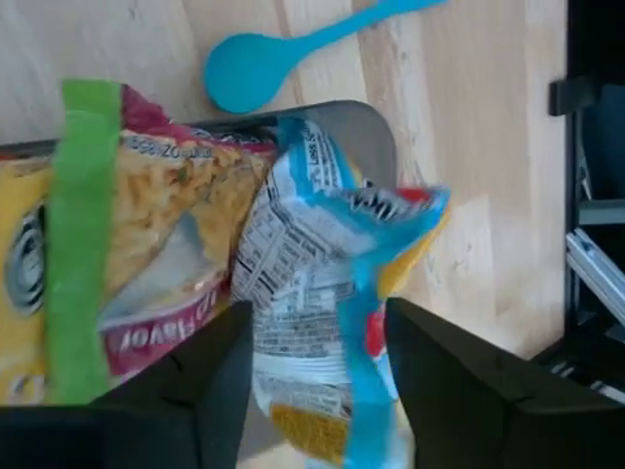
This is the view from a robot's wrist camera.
In terms of distance to the camera, between pixel column 440, row 373 and pixel column 124, row 364 the larger belongs to pixel column 124, row 364.
Pixel column 416, row 314 appears at a camera distance of 9.6 cm.
The z-distance from the camera to pixel column 197, row 137 is 11.7 cm.
The segment joining pixel column 288, row 176 and pixel column 591, row 263 has a length of 35.9 cm.
The distance between the lens and pixel column 288, row 176 is 13.4 cm.
Depth-wise, of pixel column 427, row 142 and pixel column 591, row 263, the nearer is pixel column 427, row 142.
Measured point to point, pixel column 427, row 142 and pixel column 197, row 137 are 20.2 cm apart.
